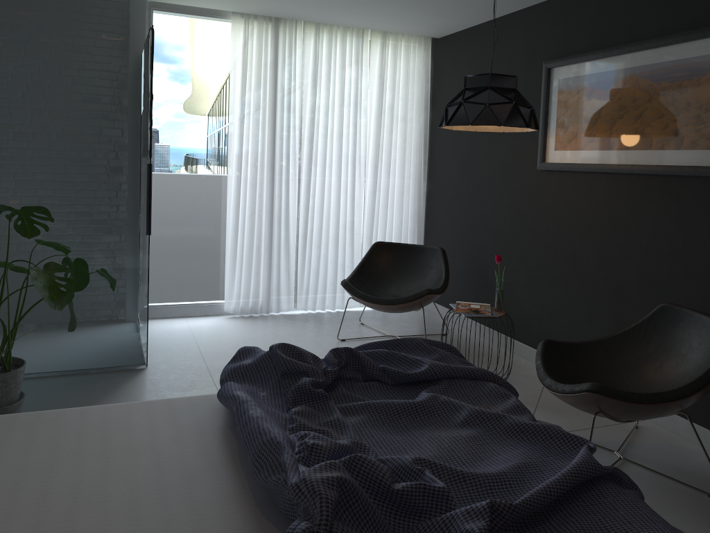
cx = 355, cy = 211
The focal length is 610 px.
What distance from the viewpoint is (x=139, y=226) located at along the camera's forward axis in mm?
3734

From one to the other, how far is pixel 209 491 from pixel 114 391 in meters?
2.05

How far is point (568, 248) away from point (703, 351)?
4.00ft

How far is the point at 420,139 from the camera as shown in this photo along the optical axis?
5.64 meters

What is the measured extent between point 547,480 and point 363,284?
3.36 meters

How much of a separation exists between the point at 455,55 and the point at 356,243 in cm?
184

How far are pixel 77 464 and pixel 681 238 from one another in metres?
2.90

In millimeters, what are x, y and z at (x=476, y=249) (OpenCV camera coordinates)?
(977, 302, 4918)

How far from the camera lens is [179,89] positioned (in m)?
4.95

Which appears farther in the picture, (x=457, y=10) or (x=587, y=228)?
(x=457, y=10)

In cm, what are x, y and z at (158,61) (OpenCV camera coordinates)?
(-156, -119, 487)

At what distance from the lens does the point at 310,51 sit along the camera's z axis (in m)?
5.21

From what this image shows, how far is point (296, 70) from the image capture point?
5.18 metres

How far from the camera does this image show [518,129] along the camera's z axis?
3.91m

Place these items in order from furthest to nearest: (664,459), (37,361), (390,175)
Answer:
(390,175), (37,361), (664,459)

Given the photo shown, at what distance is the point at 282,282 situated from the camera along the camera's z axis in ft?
17.4

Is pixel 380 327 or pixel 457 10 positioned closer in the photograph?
pixel 457 10

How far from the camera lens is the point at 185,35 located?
4.93m

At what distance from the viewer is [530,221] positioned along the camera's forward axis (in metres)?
4.29

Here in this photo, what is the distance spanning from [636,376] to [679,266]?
24.6 inches

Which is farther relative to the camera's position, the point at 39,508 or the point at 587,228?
the point at 587,228

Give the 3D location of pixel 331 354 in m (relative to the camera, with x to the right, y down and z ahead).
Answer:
(-0.09, 0.52, 2.22)

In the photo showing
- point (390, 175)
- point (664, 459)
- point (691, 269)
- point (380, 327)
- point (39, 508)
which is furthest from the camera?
point (390, 175)
